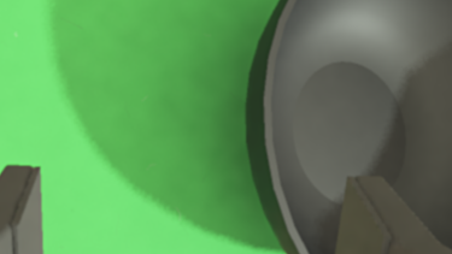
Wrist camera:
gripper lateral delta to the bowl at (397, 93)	Right 5 inches
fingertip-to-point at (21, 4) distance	5 inches
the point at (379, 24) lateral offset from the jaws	Right 4 inches
